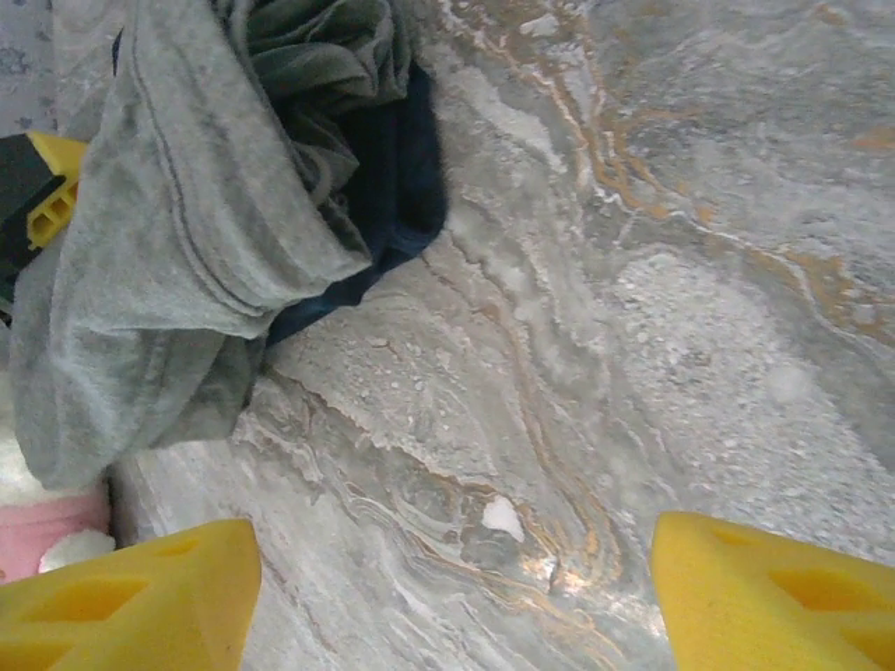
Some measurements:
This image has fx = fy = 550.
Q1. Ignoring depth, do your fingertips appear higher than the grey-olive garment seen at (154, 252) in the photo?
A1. No.

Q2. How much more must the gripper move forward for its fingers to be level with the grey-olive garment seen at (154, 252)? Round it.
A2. The approach depth from the fingertips to the grey-olive garment seen at (154, 252) is about 0.12 m.

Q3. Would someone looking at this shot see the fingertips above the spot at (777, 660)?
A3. Yes.

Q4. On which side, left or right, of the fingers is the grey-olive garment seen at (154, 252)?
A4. In this image, the grey-olive garment seen at (154, 252) sits on the gripper's left.

